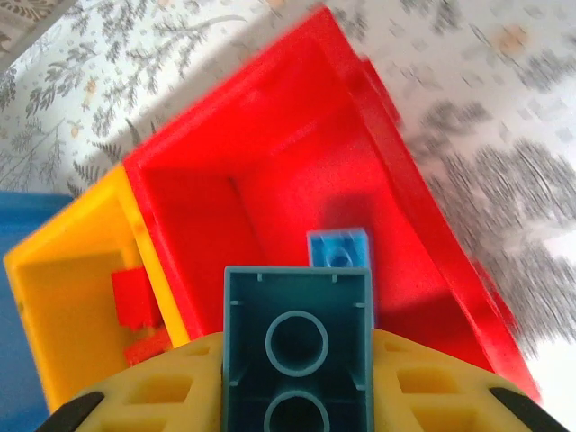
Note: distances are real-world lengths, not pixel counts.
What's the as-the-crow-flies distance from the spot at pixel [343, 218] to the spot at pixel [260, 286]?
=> 0.138 meters
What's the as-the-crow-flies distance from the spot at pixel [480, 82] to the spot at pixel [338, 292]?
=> 0.160 meters
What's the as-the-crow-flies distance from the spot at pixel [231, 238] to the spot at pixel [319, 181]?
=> 0.064 meters
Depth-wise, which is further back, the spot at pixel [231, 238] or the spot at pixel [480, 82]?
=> The spot at pixel [231, 238]
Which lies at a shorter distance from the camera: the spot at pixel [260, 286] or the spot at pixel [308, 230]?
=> The spot at pixel [260, 286]
